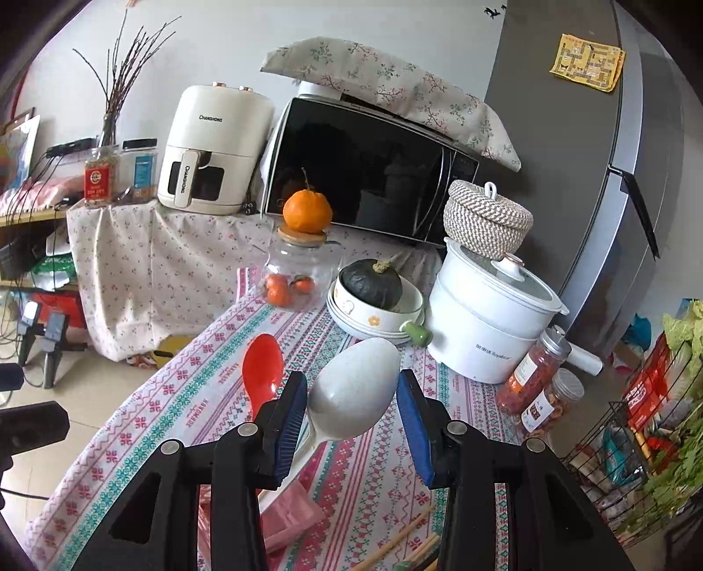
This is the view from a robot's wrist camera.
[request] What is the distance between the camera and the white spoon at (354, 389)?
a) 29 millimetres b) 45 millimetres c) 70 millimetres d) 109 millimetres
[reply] d)
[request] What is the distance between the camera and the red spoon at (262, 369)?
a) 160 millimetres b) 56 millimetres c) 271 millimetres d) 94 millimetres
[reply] a)
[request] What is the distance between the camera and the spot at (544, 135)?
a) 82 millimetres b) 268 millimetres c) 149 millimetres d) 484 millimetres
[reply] d)
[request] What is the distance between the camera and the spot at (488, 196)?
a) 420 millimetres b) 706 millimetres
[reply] a)
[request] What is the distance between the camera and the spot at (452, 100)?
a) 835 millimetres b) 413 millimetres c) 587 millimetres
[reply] b)
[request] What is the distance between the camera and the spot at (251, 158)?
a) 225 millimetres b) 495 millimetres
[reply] b)
